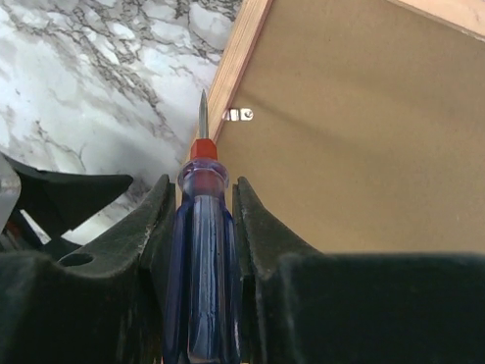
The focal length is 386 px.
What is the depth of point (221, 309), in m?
0.093
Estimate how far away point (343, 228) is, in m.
0.264
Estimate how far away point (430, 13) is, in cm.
20.3
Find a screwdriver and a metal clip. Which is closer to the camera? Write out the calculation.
Screwdriver: pixel (201, 268), depth ~ 10.1 cm
Metal clip: pixel (238, 114), depth ~ 26.7 cm
Depths: 10.1 < 26.7
Closer to the camera: screwdriver
